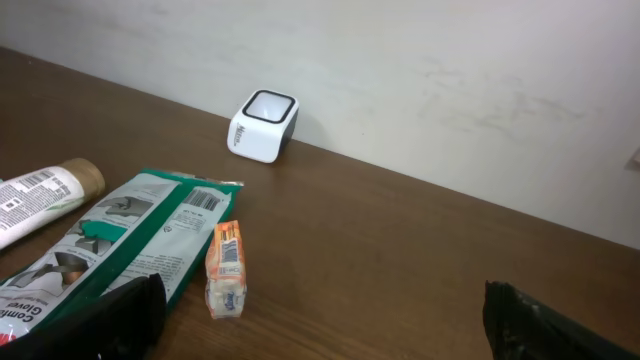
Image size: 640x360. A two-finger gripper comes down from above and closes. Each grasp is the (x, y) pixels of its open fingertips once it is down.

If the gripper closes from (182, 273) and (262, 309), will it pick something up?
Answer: Yes

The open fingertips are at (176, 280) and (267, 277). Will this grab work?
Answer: Yes

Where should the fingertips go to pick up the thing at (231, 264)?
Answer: [[191, 274], [251, 269]]

